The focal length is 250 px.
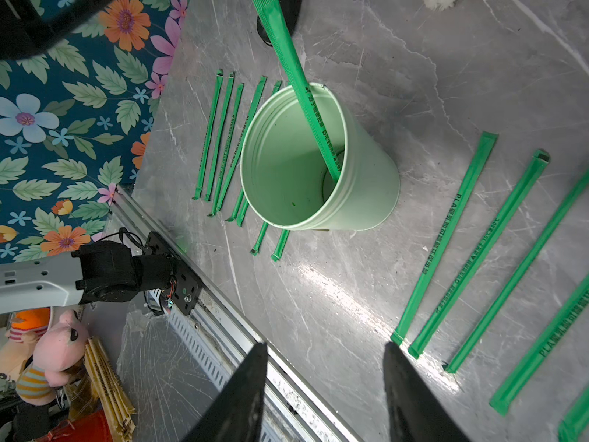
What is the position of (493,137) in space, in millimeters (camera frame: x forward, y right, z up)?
(235, 204, 80)

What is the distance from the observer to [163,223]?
22.68 inches

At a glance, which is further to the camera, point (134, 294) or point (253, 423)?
point (134, 294)

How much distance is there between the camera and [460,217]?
250 millimetres

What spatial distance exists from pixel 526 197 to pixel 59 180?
2.859 ft

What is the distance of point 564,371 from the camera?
0.654 ft

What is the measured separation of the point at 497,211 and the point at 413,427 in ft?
0.814

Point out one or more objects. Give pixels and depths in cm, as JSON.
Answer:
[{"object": "storage container", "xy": [373, 183], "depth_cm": 21.3}]

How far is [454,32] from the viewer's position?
26.0 cm

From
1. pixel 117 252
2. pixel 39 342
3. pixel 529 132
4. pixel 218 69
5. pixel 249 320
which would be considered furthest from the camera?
pixel 39 342

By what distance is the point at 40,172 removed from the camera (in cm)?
60.0

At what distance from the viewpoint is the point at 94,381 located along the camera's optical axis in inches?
25.85

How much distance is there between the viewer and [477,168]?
9.46 inches

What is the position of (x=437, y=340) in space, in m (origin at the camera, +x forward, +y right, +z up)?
(0.257, 0.156, -0.121)

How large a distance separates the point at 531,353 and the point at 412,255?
130 millimetres

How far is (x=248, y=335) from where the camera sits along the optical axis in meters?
0.414

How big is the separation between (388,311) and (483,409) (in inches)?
4.67

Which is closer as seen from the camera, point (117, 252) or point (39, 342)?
point (117, 252)
